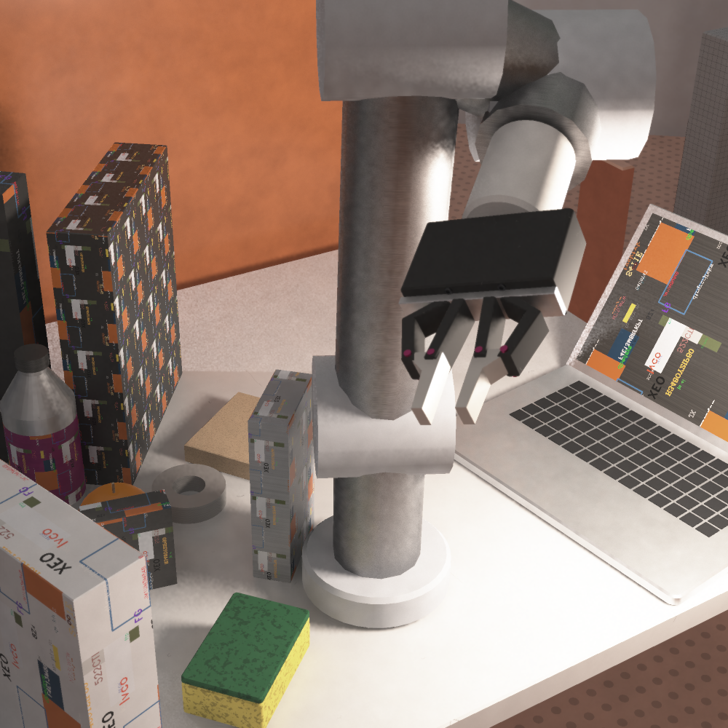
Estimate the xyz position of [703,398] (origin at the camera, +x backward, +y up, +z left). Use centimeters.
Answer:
(-130.9, -3.7, -35.9)

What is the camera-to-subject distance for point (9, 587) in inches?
32.23

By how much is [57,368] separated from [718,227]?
1.983m

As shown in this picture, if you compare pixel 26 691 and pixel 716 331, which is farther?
pixel 716 331

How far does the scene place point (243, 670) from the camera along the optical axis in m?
0.967

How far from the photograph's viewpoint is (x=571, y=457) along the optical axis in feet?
4.159

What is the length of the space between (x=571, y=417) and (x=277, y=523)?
397 mm

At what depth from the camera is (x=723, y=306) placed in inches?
51.84

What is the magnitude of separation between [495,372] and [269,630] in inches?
16.15

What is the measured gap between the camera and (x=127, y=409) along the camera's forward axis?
1.190 meters

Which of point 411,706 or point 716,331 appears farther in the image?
point 716,331

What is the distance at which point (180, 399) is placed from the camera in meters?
1.369

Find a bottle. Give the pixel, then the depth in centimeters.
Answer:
[44, 426], 112.2 centimeters

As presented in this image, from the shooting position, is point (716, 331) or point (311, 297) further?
point (311, 297)

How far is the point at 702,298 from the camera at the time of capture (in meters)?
1.334

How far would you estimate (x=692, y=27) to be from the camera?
373.5 cm

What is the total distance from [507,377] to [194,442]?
0.379 meters

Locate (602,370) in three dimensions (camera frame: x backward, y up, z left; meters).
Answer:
(-1.394, -0.007, -0.268)
